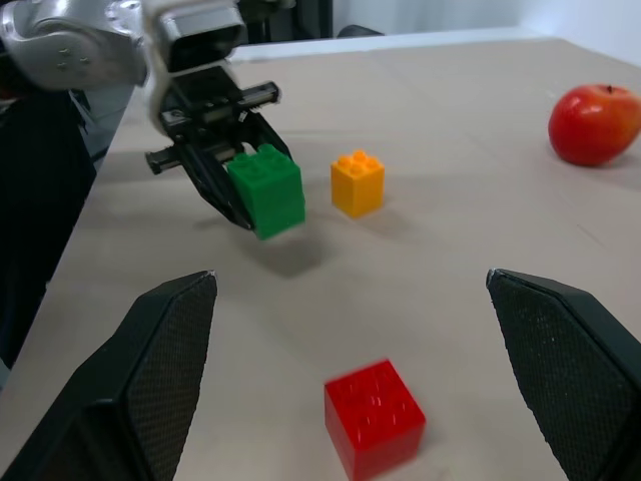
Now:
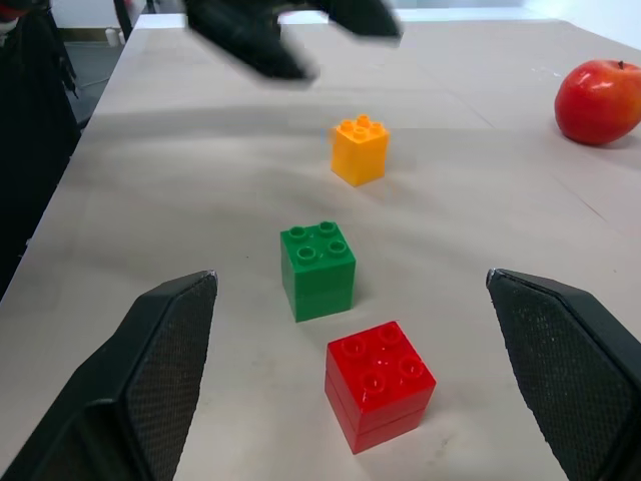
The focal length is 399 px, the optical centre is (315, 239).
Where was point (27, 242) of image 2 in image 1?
[46, 284]
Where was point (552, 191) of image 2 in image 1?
[546, 217]
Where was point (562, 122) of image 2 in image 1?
[556, 146]
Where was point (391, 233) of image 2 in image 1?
[388, 265]
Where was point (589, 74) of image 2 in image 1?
[579, 100]
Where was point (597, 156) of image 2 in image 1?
[591, 179]
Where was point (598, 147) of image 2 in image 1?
[593, 168]
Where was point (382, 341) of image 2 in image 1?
[374, 381]
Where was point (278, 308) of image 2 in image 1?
[281, 343]
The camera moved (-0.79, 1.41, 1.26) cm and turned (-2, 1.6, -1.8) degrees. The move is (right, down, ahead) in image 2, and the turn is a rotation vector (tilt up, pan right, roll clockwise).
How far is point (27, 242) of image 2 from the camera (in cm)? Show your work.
In image 1: (46, 284)
Lens distortion: small
Corrected for the turn = (46, 284) rotated by (2, -1.6, 1.8) degrees = (29, 262)
Disparity in y = 262 − 242 = 20 px
Pixels from centre = 262 − 239 = 23 px
Depth = (focal length × move down − pixels from centre × move ahead) ÷ disparity = (399 × 1.41 − 23 × 1.26) ÷ 20 = (562.59 − 28.98) ÷ 20 = 533.61 ÷ 20 = 26.7 cm
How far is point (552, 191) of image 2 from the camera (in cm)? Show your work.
In image 1: (546, 217)
Lens distortion: small
Corrected for the turn = (546, 217) rotated by (2, -1.6, 1.8) degrees = (533, 210)
Disparity in x = 533 − 552 = -19 px
Pixels from centre = 533 − 315 = 218 px
Depth = (focal length × move right − pixels from centre × move ahead) ÷ disparity = (399 × (-0.79) − 218 × 1.26) ÷ (-19) = (-315.21 − 274.68) ÷ (-19) = -589.89 ÷ (-19) = 31.0 cm
